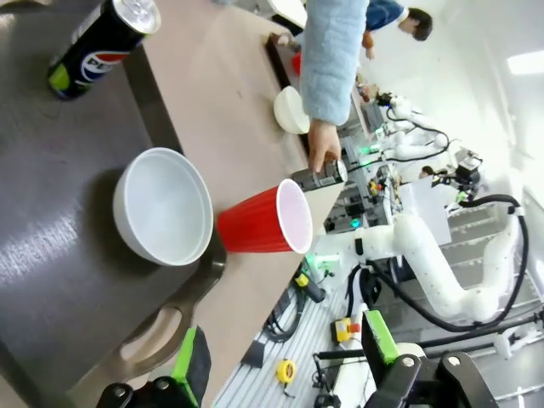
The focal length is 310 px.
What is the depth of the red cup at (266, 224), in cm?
38.9
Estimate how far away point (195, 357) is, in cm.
10.5
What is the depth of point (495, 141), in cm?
338.8
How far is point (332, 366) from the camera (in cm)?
95.4
